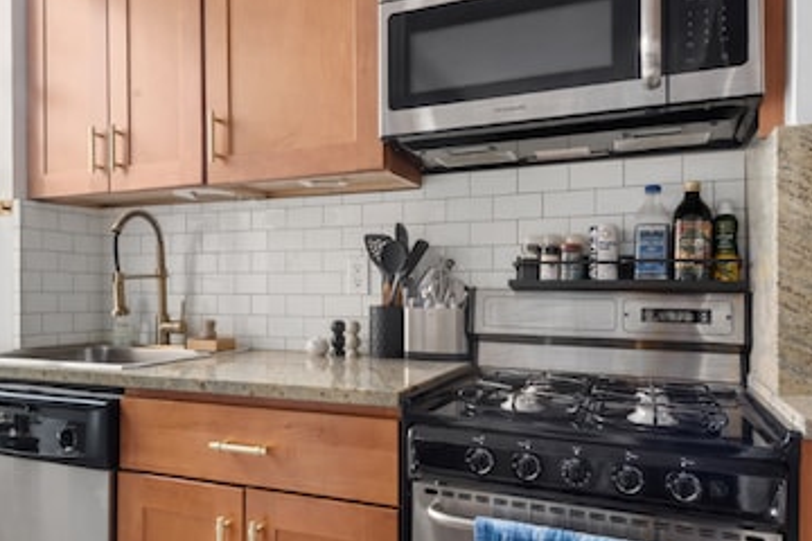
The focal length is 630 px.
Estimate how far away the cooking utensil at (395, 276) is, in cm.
196.2
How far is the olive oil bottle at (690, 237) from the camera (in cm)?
159.5
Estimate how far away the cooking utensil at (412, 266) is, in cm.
194.4
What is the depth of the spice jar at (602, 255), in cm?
168.9
